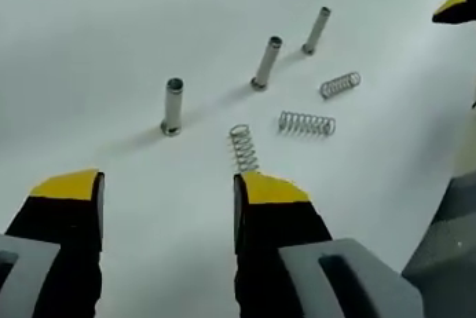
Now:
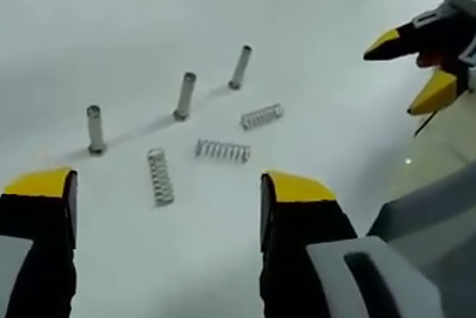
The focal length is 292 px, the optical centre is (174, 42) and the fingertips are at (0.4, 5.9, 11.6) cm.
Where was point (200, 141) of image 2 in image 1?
[284, 113]
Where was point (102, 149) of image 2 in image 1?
[177, 127]
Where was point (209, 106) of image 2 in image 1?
[286, 74]
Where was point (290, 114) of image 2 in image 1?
[366, 83]
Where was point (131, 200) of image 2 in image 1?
[212, 181]
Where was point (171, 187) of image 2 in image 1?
[256, 167]
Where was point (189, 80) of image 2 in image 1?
[274, 45]
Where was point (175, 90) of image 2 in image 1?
[251, 56]
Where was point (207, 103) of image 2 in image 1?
[283, 71]
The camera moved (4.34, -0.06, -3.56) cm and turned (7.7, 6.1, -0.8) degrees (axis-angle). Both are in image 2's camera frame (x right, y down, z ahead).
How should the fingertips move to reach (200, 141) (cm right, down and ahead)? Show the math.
In image 1: (284, 113)
Lens distortion: too large to triangulate
Depth ≈ 27.1 cm
Right of the camera ≈ 2.5 cm
Down from the camera ≈ 9.6 cm
Offset = (right, down, depth) − fingertips = (2.5, 9.6, 27.1) − (0.4, 5.9, 11.6) = (2.1, 3.7, 15.5) cm
Would the fingertips close on that exact spot? no
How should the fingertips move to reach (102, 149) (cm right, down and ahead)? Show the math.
In image 1: (177, 127)
Lens distortion: too large to triangulate
Depth ≈ 25.0 cm
Right of the camera ≈ -6.6 cm
Down from the camera ≈ 9.9 cm
Offset = (right, down, depth) − fingertips = (-6.6, 9.9, 25.0) − (0.4, 5.9, 11.6) = (-7.0, 4.0, 13.4) cm
Would the fingertips close on that exact spot? no
